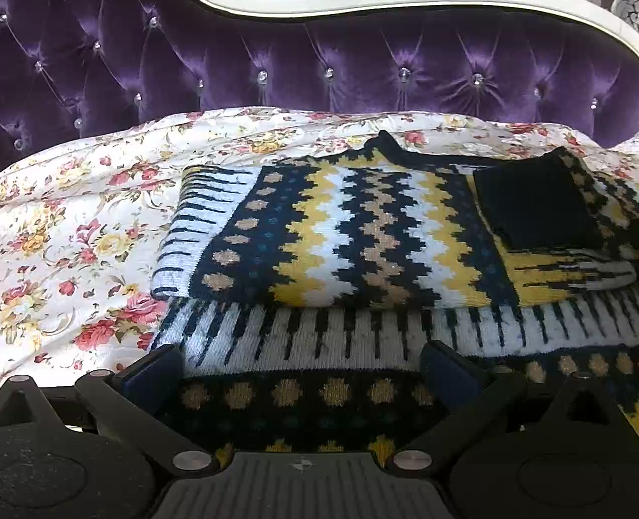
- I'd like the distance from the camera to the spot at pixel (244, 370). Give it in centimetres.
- About 13.1cm
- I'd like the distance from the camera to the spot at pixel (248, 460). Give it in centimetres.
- About 5.9cm
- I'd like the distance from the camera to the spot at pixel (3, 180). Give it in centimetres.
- About 33.0cm
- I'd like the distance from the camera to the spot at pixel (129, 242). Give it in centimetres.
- About 21.7cm
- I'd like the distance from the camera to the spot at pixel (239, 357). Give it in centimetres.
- About 13.5cm
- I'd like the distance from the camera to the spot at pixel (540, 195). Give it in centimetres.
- About 18.5cm
